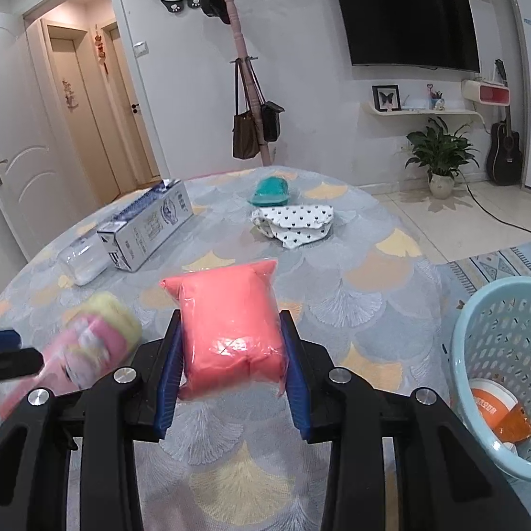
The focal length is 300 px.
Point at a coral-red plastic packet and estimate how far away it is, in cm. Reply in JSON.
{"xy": [229, 326], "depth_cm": 10.4}
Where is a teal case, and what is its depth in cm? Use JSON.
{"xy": [271, 191], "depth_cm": 35.9}
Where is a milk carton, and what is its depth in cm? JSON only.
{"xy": [148, 226], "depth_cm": 34.3}
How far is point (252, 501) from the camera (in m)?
0.117
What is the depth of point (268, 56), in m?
1.486
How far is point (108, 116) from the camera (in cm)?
298.7
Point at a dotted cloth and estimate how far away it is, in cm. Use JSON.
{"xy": [298, 221], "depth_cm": 30.0}
